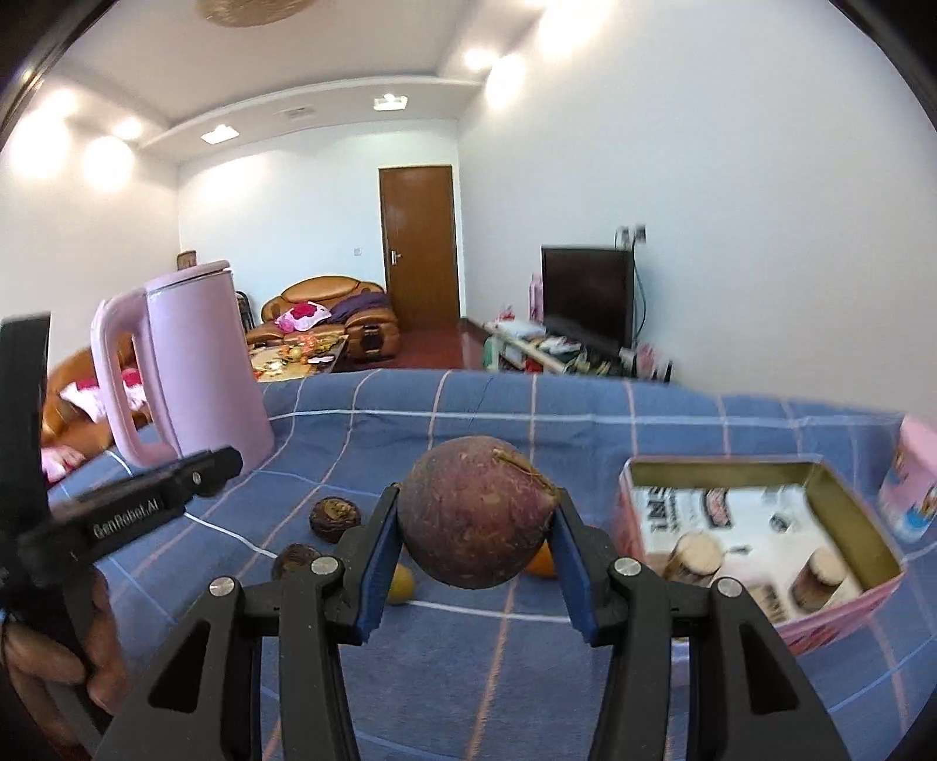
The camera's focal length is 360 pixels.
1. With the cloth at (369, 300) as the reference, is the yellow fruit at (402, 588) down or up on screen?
Down.
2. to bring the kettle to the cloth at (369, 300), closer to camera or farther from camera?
Farther.
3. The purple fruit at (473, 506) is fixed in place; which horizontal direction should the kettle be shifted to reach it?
Right.
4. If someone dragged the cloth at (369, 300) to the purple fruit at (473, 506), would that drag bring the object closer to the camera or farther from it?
Closer.
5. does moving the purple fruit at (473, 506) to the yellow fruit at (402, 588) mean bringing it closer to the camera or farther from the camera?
Farther.
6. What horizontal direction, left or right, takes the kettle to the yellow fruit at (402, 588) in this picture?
Right.
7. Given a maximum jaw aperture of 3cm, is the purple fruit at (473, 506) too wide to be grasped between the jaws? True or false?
True.
